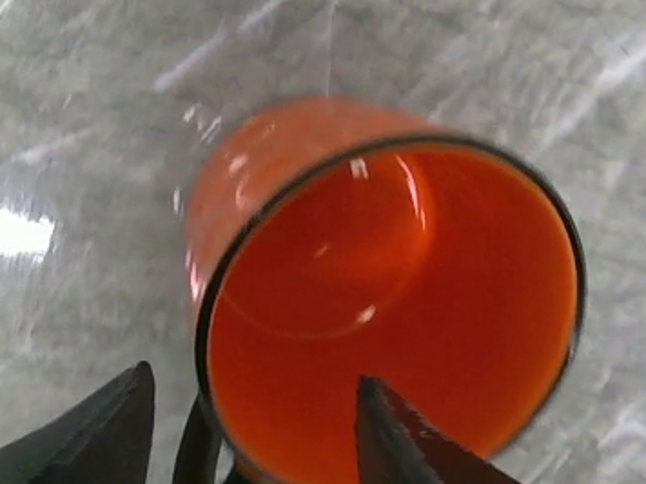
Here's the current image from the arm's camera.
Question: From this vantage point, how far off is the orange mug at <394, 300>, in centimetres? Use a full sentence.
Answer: Along the camera's viewing axis, the orange mug at <394, 300> is 23.9 centimeters out.

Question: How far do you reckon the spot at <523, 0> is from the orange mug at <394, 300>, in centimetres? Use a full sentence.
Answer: The estimated distance from the orange mug at <394, 300> to the spot at <523, 0> is 10.1 centimeters.

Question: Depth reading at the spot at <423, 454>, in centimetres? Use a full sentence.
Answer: The spot at <423, 454> is at a depth of 9.7 centimeters.

